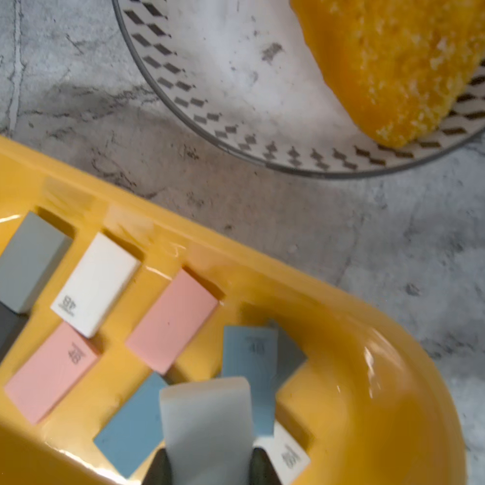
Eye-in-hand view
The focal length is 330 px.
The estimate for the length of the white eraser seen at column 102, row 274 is 4.4 centimeters.
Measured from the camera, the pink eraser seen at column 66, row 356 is 16.3 centimeters away.
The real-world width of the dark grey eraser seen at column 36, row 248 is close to 2.7 centimeters.
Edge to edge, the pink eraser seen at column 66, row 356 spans 2.4 centimeters.
